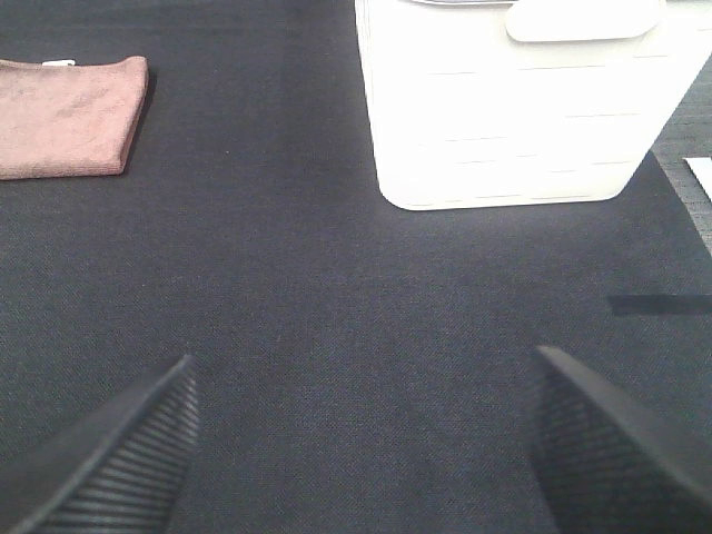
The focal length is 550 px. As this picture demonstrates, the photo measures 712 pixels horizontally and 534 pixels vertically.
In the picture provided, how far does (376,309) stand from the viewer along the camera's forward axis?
0.417m

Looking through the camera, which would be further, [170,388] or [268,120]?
[268,120]

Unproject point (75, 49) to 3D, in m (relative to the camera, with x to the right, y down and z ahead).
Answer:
(-0.316, -0.223, 0.633)

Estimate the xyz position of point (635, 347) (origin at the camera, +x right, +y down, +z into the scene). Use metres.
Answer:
(0.197, 0.070, 0.395)

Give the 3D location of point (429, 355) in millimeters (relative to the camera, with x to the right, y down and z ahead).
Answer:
(52, 76, 393)

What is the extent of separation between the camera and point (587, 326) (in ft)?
1.334

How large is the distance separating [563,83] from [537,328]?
6.71 inches

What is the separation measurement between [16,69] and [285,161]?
12.28 inches

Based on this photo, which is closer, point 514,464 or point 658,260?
point 514,464

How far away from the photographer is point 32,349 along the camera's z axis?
1.290 ft

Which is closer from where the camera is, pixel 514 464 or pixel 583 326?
pixel 514 464

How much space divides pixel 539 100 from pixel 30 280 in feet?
1.300

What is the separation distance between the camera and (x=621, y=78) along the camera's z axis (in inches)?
14.33

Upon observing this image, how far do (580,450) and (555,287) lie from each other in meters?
0.352

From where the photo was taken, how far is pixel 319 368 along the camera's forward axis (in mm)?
386

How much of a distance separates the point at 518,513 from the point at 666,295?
206 millimetres

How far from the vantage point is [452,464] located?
34.6 cm

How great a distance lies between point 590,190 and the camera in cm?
46.1

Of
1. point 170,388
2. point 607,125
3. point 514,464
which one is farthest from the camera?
point 607,125

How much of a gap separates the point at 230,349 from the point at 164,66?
14.59 inches

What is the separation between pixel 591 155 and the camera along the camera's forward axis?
1.391 feet

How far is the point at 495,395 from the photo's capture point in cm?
37.4

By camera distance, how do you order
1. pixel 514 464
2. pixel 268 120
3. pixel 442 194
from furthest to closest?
pixel 268 120, pixel 442 194, pixel 514 464
